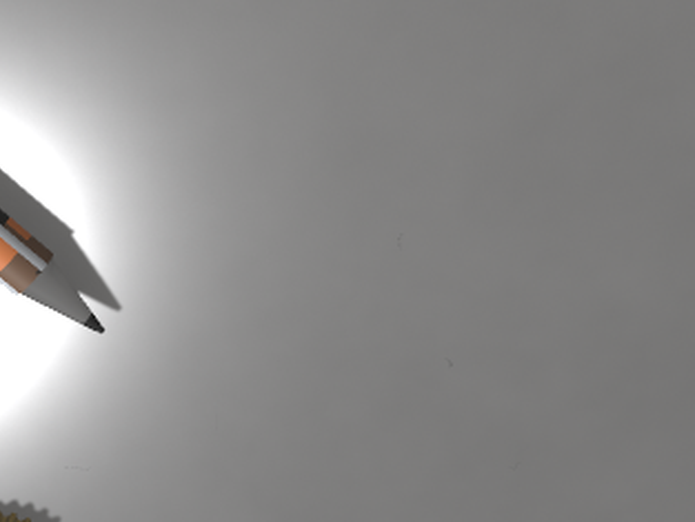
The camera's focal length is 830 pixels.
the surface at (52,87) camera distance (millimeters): 249
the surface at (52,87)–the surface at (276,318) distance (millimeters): 108
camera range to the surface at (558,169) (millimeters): 281
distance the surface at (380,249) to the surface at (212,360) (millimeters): 71
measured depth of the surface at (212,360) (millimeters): 292
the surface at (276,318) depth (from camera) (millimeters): 289
